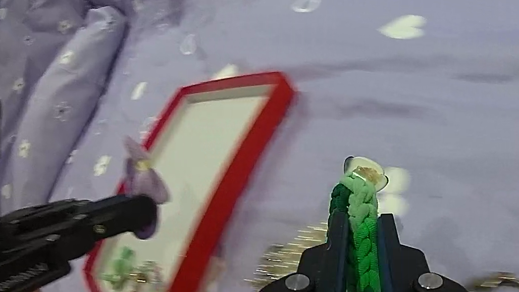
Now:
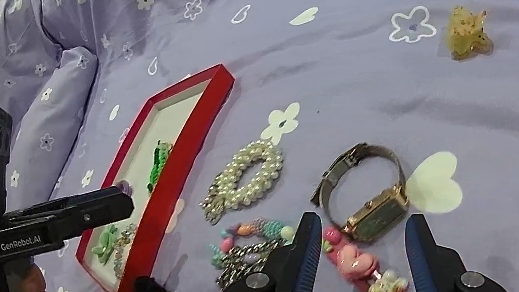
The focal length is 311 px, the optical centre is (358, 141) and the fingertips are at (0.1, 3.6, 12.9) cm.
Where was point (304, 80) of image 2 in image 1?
[410, 134]
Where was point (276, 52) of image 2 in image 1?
[363, 73]
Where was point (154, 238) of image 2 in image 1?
out of view
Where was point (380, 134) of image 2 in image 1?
out of view
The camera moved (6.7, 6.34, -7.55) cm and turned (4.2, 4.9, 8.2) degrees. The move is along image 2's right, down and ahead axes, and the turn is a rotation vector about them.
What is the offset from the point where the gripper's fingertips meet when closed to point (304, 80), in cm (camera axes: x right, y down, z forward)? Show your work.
Match in image 1: (410, 134)
Lens distortion: small
Corrected for the turn = (410, 134) rotated by (-4.2, -4.9, -8.2) degrees = (383, 151)
Disparity in x = 383 - 304 = 79 px
Pixels from centre = 383 - 358 = 25 px
Depth = (focal length × move right - pixels from centre × move ahead) / disparity = (311 × 6.7 - 25 × (-7.55)) / 79 = (2083.7 - (-188.75)) / 79 = 2272.45 / 79 = 28.8 cm
Right of the camera = (x - centre x) × depth / focal length = (304 - 358) × 28.8 / 311 = -5.0 cm
Down from the camera = (y - centre y) × depth / focal length = (80 - 141) × 28.8 / 311 = -5.6 cm
Offset = (right, down, depth) - fingertips = (-5.0, -5.6, 28.8) - (0.1, 3.6, 12.9) = (-5.1, -9.2, 15.9) cm
Would closing now pinch that exact spot? no
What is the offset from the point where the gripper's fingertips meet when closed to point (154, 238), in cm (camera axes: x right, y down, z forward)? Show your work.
Match in image 1: out of view, so can't triangulate
Estimated depth ≈ 23.6 cm
Right of the camera ≈ -19.2 cm
Down from the camera ≈ 9.1 cm
Offset = (right, down, depth) - fingertips = (-19.2, 9.1, 23.6) - (0.1, 3.6, 12.9) = (-19.3, 5.5, 10.7) cm
Would closing now pinch that exact spot? no
